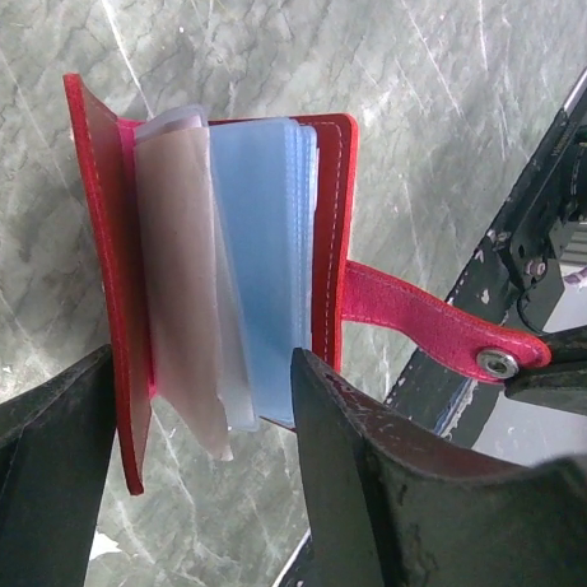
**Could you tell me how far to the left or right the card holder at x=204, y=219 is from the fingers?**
0.8 cm to the left

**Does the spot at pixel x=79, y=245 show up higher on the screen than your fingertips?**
yes

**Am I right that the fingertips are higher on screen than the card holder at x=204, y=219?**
no

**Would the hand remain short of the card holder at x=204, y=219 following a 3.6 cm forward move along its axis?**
no

